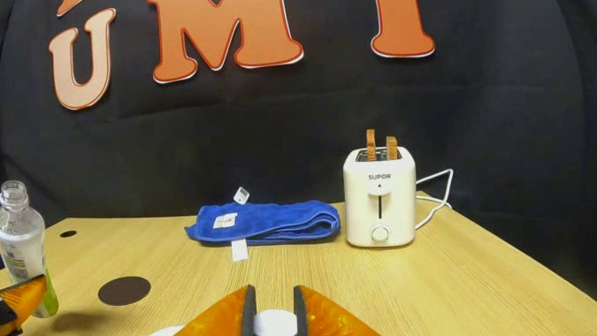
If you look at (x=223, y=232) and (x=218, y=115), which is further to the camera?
(x=218, y=115)

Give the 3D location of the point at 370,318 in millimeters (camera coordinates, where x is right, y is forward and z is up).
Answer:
(91, 285, -204)

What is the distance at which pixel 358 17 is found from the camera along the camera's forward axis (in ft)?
1.76

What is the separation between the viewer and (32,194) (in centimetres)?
72.2

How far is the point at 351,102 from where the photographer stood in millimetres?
605

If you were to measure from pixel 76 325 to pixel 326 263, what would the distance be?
0.42 metres

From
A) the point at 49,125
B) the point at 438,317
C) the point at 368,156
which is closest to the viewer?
the point at 438,317

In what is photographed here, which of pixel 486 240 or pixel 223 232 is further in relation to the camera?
pixel 223 232

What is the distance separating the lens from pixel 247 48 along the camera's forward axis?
1.892 ft

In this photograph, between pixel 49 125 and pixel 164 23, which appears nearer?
pixel 164 23

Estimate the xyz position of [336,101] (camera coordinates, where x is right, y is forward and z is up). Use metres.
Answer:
(0.087, 0.607, 0.168)

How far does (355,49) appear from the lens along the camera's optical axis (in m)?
0.56

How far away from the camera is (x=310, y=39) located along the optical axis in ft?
1.85

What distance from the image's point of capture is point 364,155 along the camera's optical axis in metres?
0.58

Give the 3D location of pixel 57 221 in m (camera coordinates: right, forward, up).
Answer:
(-0.893, 0.746, -0.236)

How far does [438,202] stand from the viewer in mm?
613

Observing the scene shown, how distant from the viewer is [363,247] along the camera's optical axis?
474 mm

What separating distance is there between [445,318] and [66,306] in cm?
54.7

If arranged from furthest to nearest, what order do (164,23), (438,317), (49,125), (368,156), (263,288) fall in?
1. (49,125)
2. (164,23)
3. (368,156)
4. (263,288)
5. (438,317)

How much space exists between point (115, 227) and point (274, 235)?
0.48 m

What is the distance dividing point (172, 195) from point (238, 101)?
34.6 cm

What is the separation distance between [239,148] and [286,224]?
238 mm

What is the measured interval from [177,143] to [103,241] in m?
0.35
